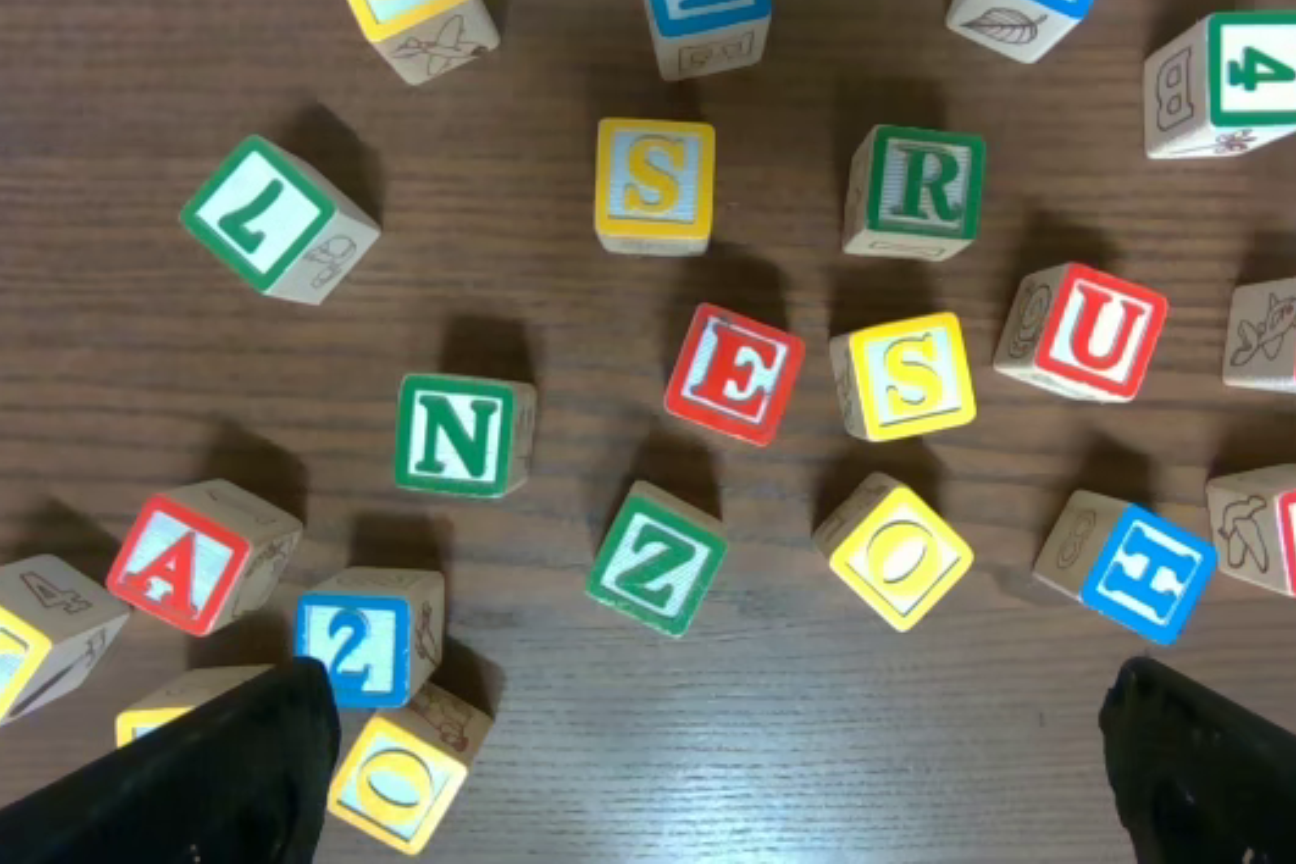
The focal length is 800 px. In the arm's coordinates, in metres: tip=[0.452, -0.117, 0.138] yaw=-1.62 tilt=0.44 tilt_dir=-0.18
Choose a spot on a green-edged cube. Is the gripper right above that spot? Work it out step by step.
Green-edged cube: pixel (662, 555)
Where the gripper would land: (684, 544)
Offset right in the image ~ -0.006 m
Offset up in the image ~ -0.003 m
Image right, in the arm's axes = (cos(yaw), sin(yaw)) = (cos(-1.62), sin(-1.62)) = (-0.049, -0.999)
Image up, in the arm's axes = (-sin(yaw), cos(yaw)) = (0.999, -0.049)
Move = offset right * image right + offset up * image up = -0.006 * (-0.049, -0.999) + (-0.003) * (0.999, -0.049) = (-0.003, 0.006) m
Goal = tip + move = (0.452, -0.117) + (-0.003, 0.006) = (0.449, -0.111) m
Distance to move = sqrt((-0.003)**2 + 0.006**2) = 0.007 m
Lined up (within 0.02 m)? 0.007 < 0.02, so yes
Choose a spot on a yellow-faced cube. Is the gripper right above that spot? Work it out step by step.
Yellow-faced cube: pixel (655, 154)
Where the gripper would land: (684, 544)
Offset right in the image ~ -0.009 m
Offset up in the image ~ 0.101 m
Image right, in the arm's axes = (cos(yaw), sin(yaw)) = (cos(-1.62), sin(-1.62)) = (-0.049, -0.999)
Image up, in the arm's axes = (-sin(yaw), cos(yaw)) = (0.999, -0.049)
Move = offset right * image right + offset up * image up = -0.009 * (-0.049, -0.999) + 0.101 * (0.999, -0.049) = (0.101, 0.004) m
Goal = tip + move = (0.452, -0.117) + (0.101, 0.004) = (0.553, -0.113) m
Distance to move = sqrt(0.101**2 + 0.004**2) = 0.101 m
Lined up (within 0.02 m)? 0.101 >= 0.02, so no
